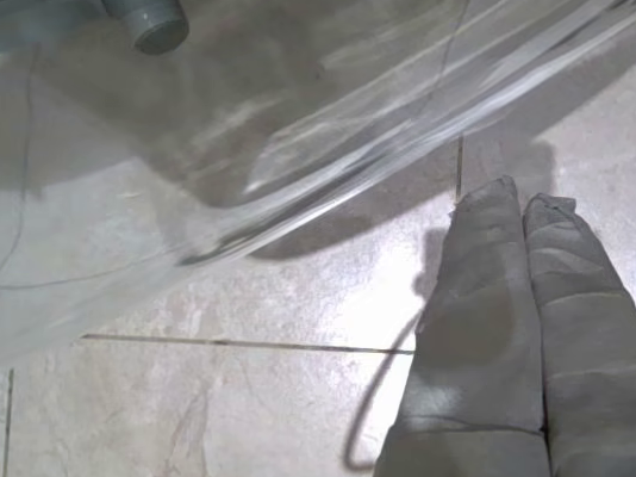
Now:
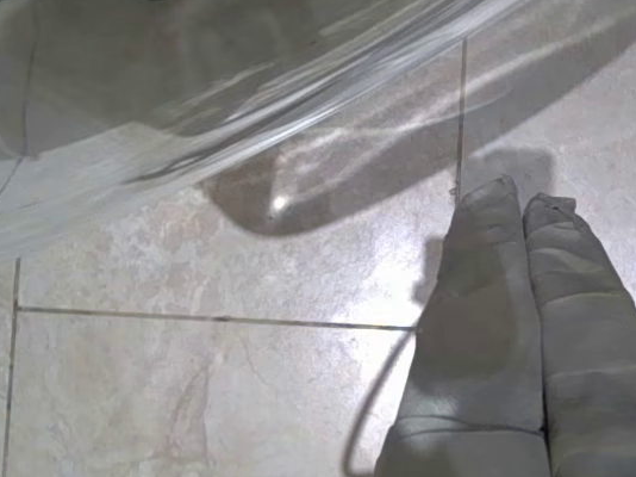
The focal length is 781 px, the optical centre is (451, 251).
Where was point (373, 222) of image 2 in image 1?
[372, 245]
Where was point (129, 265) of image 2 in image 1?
[128, 289]
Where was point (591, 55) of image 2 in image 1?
[591, 77]
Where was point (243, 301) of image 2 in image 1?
[242, 324]
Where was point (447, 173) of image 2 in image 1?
[447, 196]
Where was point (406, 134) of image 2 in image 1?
[406, 156]
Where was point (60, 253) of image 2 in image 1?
[59, 276]
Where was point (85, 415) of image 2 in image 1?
[84, 439]
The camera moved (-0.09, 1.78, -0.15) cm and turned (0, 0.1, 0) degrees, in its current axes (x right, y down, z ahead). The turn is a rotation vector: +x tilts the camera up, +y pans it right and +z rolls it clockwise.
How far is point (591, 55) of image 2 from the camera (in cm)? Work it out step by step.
Match in image 1: (591, 77)
Lens distortion: small
Corrected for the turn = (591, 77) rotated by (0, -0.1, 0) degrees = (590, 77)
Disparity in y = 77 - 55 = 22 px
Pixels from centre = 77 - 251 = -174 px
Depth = (focal length × move down - pixels from centre × move ahead) / disparity = (781 × 1.78 - (-174) × (-0.15)) / 22 = (1390.18 - 26.1) / 22 = 1364.08 / 22 = 62.0 cm
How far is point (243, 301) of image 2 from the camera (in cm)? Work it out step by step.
Match in image 1: (242, 324)
Lens distortion: small
Corrected for the turn = (242, 324) rotated by (0, -0.1, 0) degrees = (241, 324)
Disparity in y = 324 - 301 = 23 px
Pixels from centre = 324 - 251 = 73 px
Depth = (focal length × move down - pixels from centre × move ahead) / disparity = (781 × 1.78 - 73 × (-0.15)) / 23 = (1390.18 - (-10.95)) / 23 = 1401.13 / 23 = 60.9 cm
